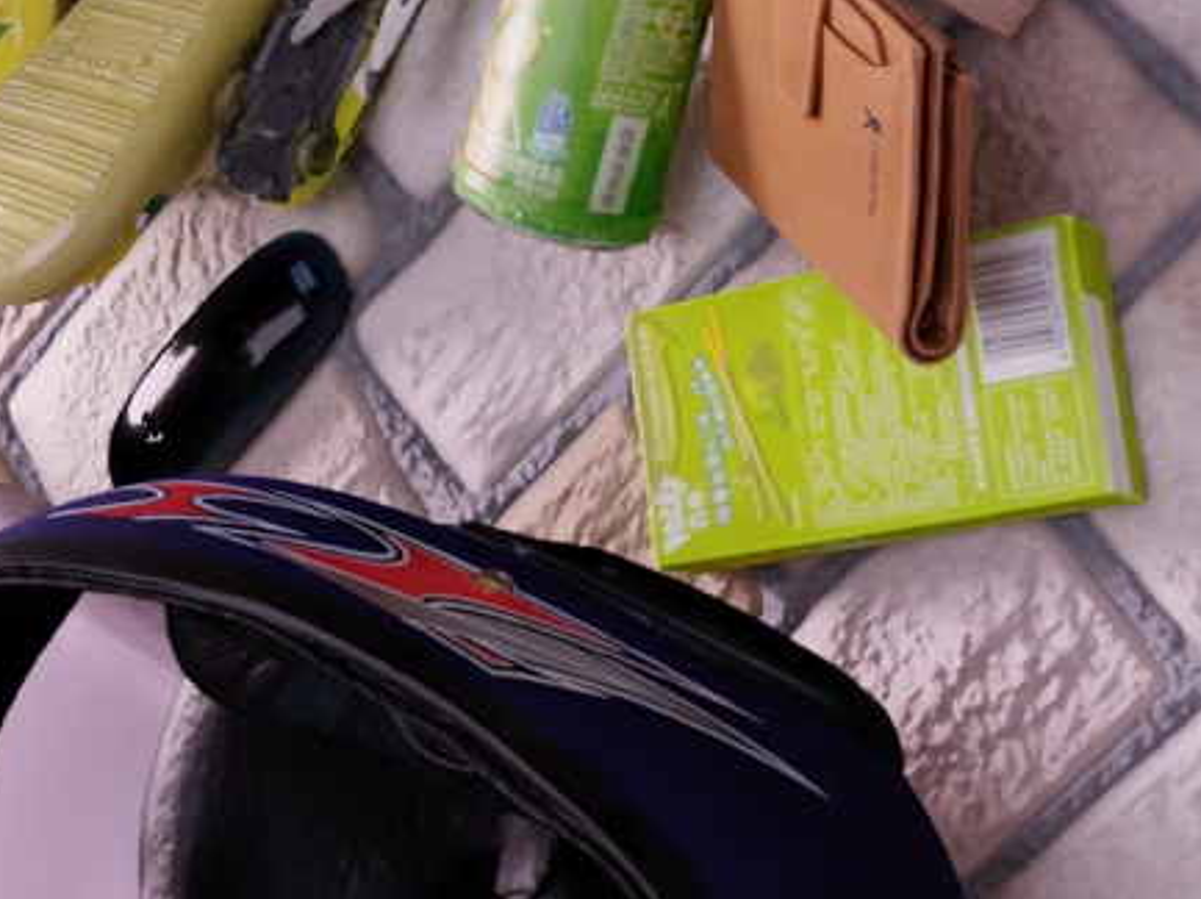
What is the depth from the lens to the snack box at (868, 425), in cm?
78.7
